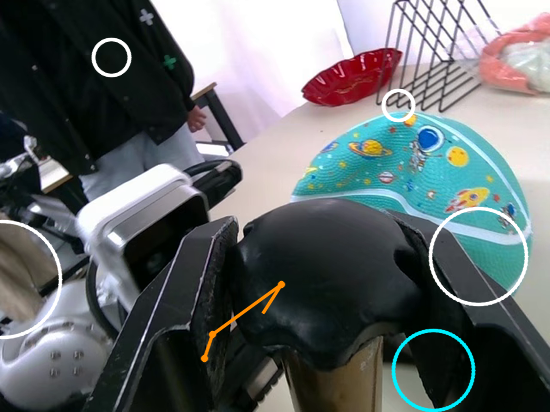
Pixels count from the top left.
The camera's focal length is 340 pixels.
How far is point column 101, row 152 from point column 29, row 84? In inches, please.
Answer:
9.2 inches
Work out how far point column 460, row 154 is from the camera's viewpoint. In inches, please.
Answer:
7.2 inches
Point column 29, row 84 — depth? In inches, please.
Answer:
33.0 inches
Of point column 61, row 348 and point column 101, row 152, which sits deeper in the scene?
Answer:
Point column 101, row 152
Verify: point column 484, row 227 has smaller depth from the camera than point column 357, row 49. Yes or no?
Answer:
Yes
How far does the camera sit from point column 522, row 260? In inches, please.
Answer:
6.9 inches
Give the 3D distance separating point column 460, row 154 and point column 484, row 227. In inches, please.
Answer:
1.6 inches
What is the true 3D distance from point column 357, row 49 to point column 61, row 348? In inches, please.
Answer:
40.3 inches
